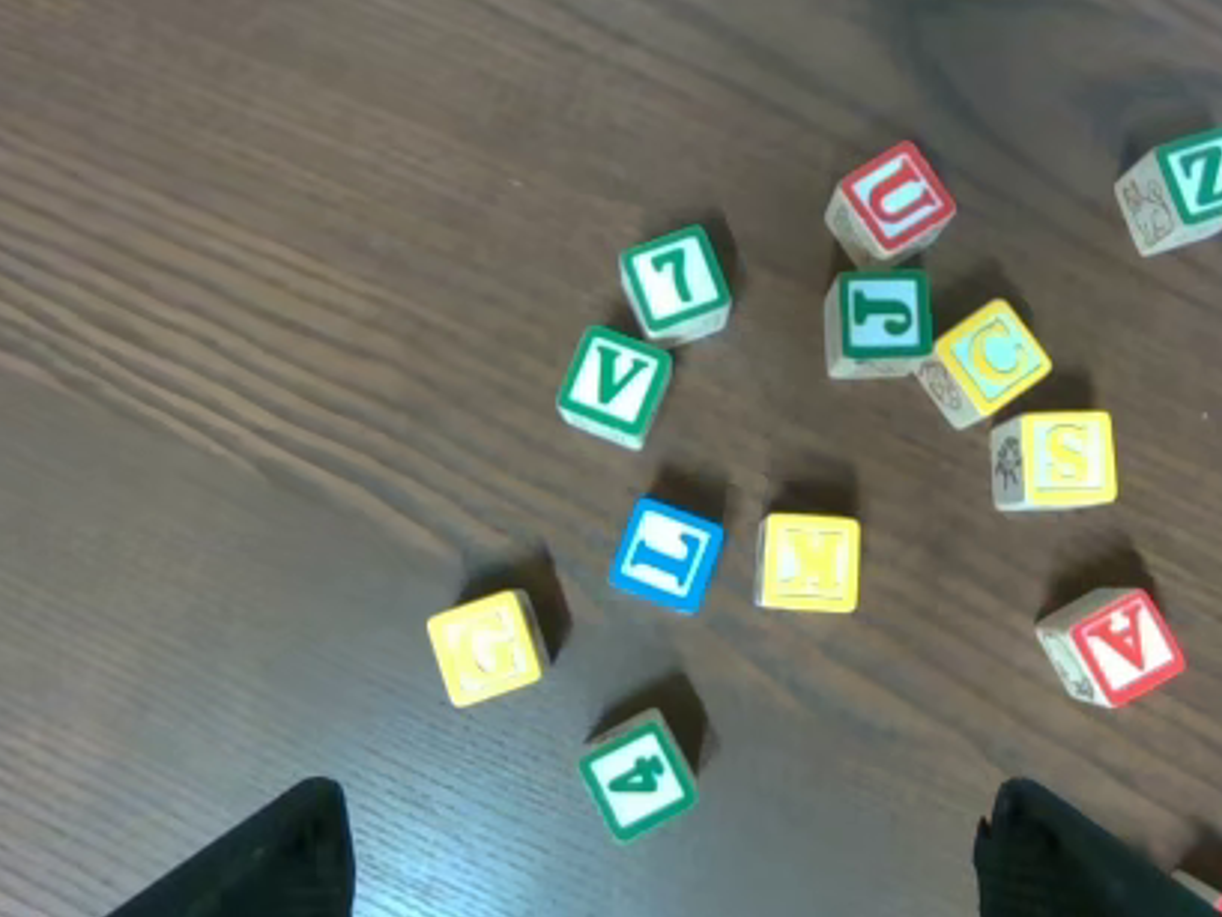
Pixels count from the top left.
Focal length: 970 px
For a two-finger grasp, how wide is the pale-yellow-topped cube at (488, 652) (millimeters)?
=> 33 millimetres
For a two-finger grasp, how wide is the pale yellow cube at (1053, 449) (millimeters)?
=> 37 millimetres
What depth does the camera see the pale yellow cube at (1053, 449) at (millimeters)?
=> 316 millimetres
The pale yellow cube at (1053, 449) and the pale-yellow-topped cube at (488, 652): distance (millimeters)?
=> 194 millimetres
